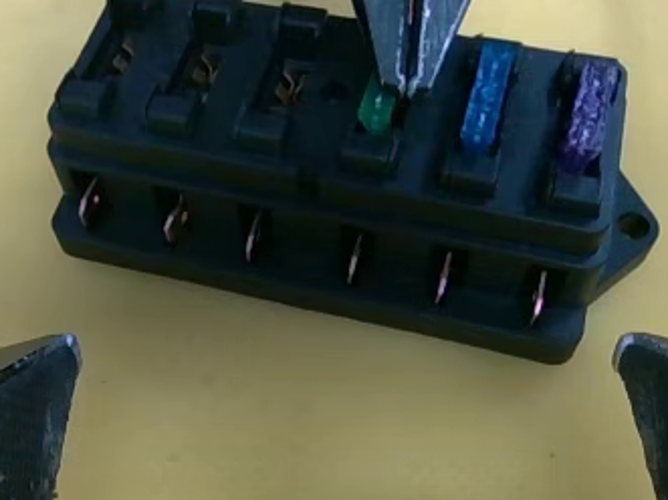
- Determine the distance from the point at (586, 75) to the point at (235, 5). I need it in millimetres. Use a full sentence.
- As the crow flies, the point at (586, 75) to the point at (235, 5) is 59 millimetres.
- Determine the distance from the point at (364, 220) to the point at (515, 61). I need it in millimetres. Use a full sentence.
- As the crow flies, the point at (364, 220) to the point at (515, 61) is 35 millimetres.
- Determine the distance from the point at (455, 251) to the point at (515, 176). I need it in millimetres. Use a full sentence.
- As the crow flies, the point at (455, 251) to the point at (515, 176) is 16 millimetres.
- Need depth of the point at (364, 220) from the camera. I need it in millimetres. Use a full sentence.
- Measured from the camera, the point at (364, 220) is 129 millimetres away.
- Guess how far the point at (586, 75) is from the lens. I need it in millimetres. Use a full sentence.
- Judging by eye, the point at (586, 75) is 125 millimetres from the camera.
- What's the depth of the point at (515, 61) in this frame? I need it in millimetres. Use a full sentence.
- In camera coordinates, the point at (515, 61) has a depth of 131 millimetres.
